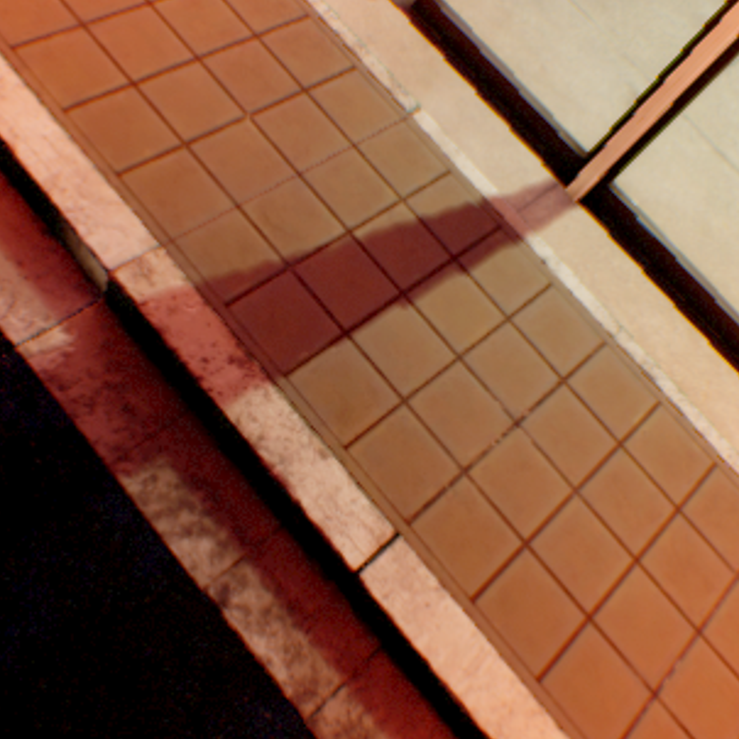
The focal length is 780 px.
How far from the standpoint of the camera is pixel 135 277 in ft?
9.27

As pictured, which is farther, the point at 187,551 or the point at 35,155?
the point at 35,155

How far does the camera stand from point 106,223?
113 inches

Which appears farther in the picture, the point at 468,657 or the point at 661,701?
the point at 661,701

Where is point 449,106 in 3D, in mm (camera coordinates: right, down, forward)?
(376, -1266, 3809)

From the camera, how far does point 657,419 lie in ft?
11.2

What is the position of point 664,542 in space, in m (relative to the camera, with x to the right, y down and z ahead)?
(1.17, 0.69, 3.17)

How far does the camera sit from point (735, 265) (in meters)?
4.05

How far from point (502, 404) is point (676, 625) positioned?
105cm

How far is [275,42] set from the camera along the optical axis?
3.58 m

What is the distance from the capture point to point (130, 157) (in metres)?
3.04

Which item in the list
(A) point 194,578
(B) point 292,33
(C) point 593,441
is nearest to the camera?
(A) point 194,578

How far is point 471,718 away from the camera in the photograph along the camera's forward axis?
102 inches

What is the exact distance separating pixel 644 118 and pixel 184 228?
6.48 feet

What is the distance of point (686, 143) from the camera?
4346 mm

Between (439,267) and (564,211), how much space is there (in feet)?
2.69

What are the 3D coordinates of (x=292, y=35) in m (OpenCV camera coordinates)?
(-0.36, -1.55, 3.64)

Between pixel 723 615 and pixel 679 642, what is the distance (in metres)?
0.26

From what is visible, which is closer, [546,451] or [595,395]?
[546,451]

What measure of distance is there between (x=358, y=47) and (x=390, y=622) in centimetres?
264

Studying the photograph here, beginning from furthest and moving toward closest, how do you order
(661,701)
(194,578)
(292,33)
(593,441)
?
1. (292,33)
2. (593,441)
3. (661,701)
4. (194,578)

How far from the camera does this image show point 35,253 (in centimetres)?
293

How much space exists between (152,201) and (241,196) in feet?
1.17
